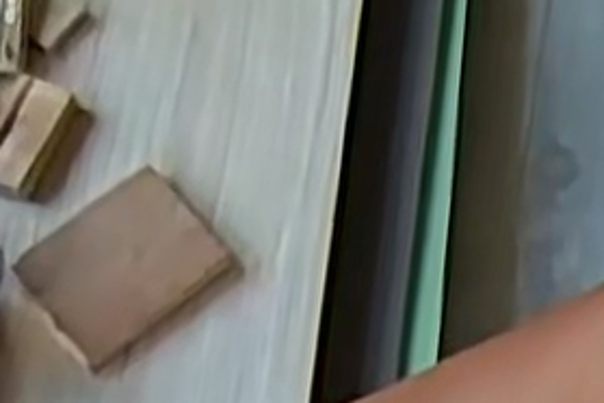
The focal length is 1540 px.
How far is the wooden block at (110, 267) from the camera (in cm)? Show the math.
Edges: (55, 334), (205, 218)
Actual size: about 6.8 cm
Size in the image = sqrt((205 - 55)^2 + (334 - 218)^2) = 190 px
Depth = focal length * actual size / size in the image = 1540 * 6.8 / 190 = 55.1 cm
